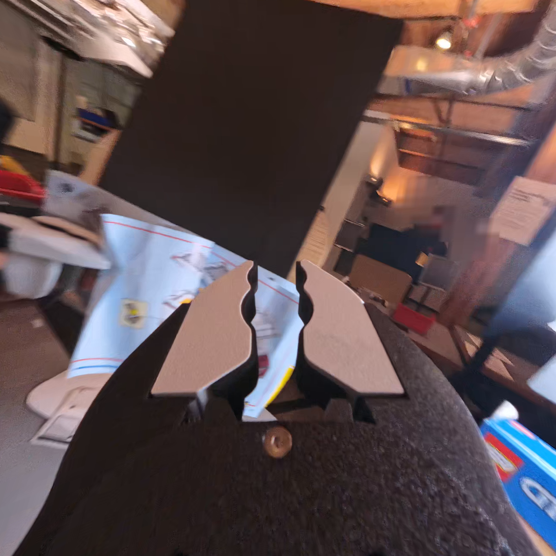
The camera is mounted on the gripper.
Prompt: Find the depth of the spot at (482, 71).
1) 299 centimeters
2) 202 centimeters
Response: 2

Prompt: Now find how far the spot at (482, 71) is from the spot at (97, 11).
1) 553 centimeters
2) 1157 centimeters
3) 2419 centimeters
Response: 1

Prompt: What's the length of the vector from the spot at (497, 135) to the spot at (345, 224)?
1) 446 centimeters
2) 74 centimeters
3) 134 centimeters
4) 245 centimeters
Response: 4

